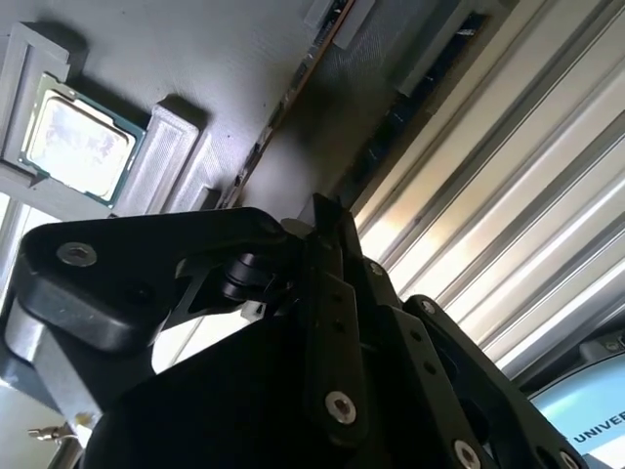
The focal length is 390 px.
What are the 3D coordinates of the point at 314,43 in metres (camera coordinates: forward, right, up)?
(0.134, 0.001, 0.066)

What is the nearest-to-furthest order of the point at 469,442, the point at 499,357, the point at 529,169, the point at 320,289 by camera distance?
the point at 469,442 → the point at 320,289 → the point at 529,169 → the point at 499,357

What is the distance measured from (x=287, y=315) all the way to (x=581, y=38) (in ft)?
0.49

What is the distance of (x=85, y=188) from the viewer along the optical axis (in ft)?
0.49

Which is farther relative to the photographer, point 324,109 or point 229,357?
point 324,109

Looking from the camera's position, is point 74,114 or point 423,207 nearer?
point 74,114

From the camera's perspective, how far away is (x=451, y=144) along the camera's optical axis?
0.529 feet

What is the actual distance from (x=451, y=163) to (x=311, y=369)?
12.8 centimetres

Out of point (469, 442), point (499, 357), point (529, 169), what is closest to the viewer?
point (469, 442)

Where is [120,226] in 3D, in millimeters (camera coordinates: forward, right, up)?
(85, -42, 2)

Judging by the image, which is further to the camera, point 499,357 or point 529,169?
point 499,357

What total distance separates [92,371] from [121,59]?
0.12 metres

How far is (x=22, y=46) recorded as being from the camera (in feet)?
0.42

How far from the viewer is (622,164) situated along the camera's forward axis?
166mm

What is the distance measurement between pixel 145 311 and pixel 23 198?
5.28 inches

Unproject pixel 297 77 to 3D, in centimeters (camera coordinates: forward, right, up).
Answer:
(13.9, -0.5, 5.6)

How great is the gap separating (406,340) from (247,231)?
5.0 centimetres

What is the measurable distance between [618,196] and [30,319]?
0.22 meters

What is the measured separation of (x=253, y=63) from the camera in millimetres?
138

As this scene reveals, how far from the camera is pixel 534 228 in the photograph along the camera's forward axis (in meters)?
0.18

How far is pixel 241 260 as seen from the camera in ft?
0.34

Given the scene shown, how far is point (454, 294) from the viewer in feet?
0.65

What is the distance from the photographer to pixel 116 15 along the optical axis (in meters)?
0.13
